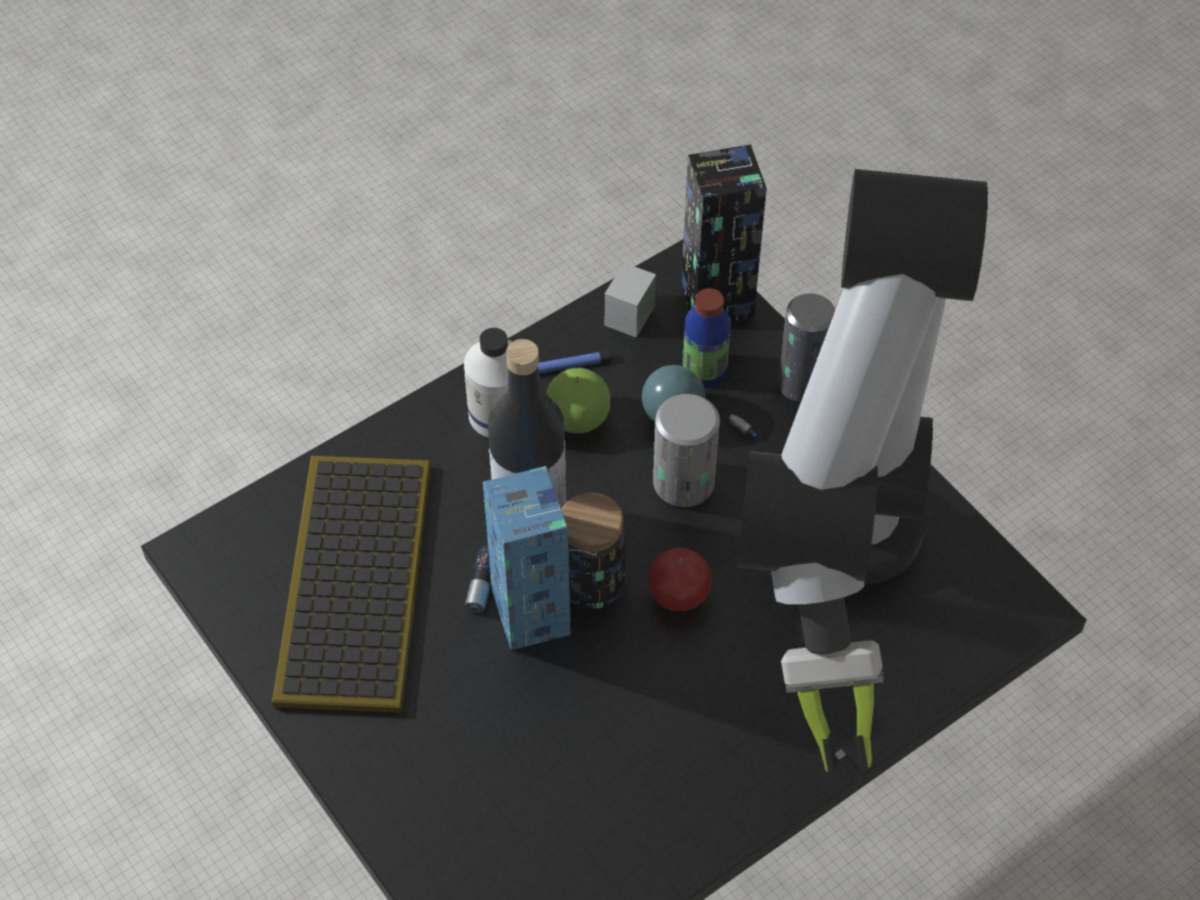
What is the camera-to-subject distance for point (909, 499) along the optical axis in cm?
202.1

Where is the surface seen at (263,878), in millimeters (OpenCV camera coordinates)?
(-468, 596, 2833)

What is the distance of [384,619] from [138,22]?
2078mm

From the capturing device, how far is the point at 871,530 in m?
1.764

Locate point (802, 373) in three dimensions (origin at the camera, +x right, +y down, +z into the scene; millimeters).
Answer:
(221, -83, 2219)

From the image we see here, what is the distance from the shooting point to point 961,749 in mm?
2947

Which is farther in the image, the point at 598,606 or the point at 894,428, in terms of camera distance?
the point at 598,606

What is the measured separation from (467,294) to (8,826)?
1.147 metres

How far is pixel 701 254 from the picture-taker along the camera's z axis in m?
2.224

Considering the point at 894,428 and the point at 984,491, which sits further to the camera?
the point at 984,491

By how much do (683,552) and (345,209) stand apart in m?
1.636

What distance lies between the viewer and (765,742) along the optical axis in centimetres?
202.6

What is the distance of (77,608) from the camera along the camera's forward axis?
308.3cm

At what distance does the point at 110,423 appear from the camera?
10.764ft

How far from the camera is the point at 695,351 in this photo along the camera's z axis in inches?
87.81

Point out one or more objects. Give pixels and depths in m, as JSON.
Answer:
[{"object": "marker", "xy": [575, 362], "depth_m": 2.286}, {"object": "battery", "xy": [479, 582], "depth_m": 2.108}]

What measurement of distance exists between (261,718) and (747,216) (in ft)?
2.411
